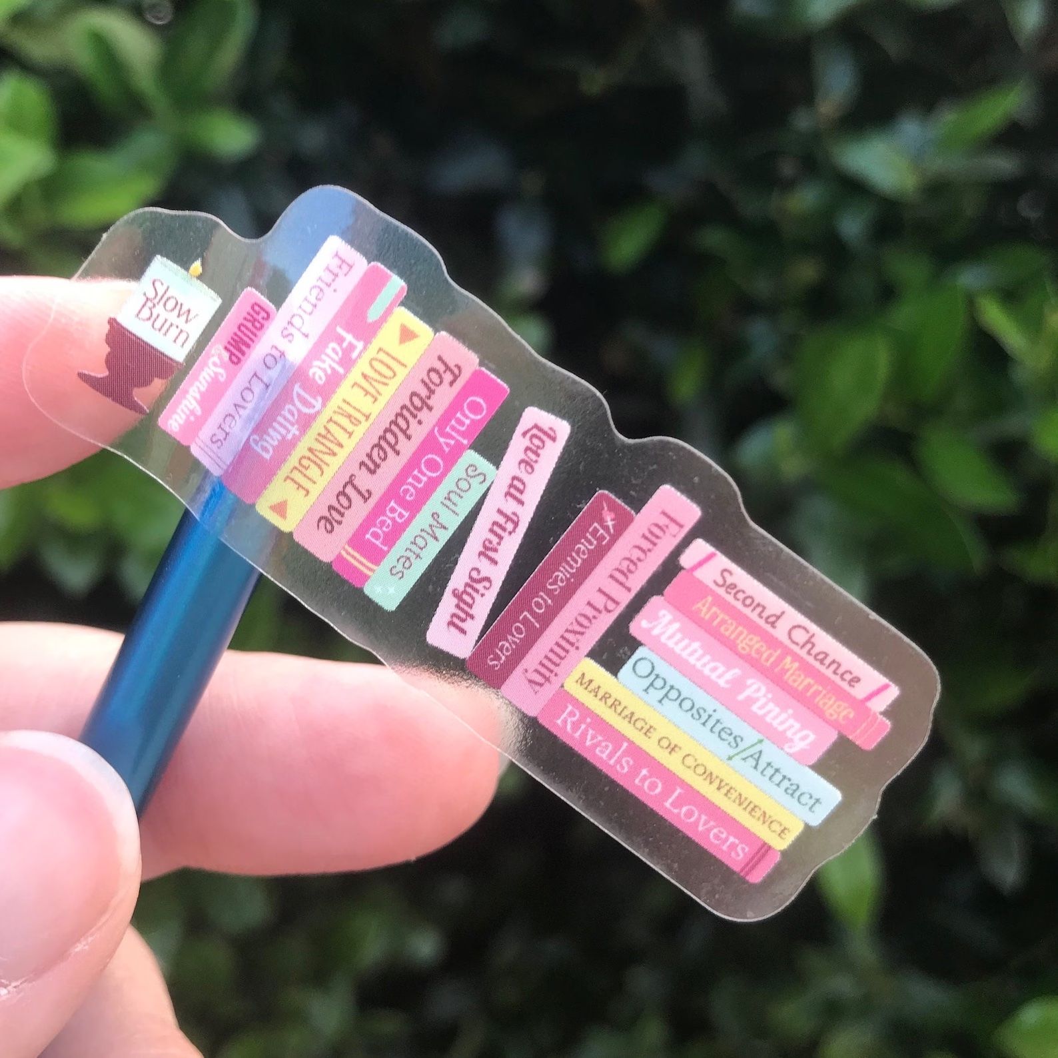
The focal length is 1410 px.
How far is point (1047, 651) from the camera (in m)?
0.14
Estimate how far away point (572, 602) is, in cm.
9.9
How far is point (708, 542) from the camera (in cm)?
9.8
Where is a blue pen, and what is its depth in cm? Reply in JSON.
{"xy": [172, 649], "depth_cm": 10.5}
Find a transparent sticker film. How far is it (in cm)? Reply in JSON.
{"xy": [494, 536], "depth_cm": 9.8}
